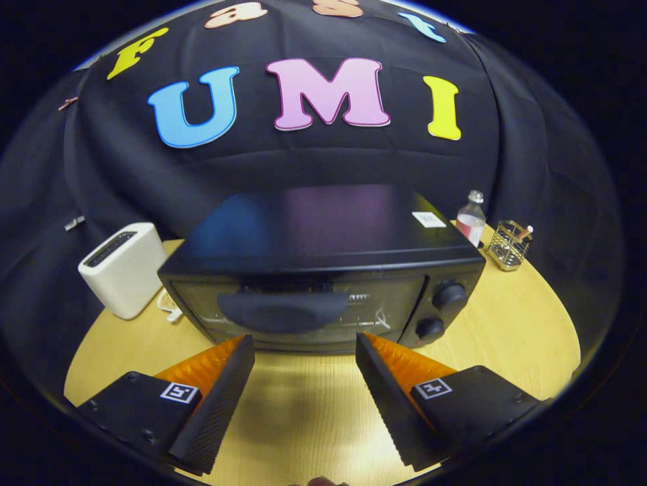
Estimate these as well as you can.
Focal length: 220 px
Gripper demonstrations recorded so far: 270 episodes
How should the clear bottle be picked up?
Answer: Gently, around its body, keeping it upright
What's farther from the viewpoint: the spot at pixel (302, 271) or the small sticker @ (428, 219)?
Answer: small sticker @ (428, 219)
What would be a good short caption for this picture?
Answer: Gripper facing a black countertop oven
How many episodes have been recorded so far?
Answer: 270 episodes
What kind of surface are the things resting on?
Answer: A light wooden tabletop
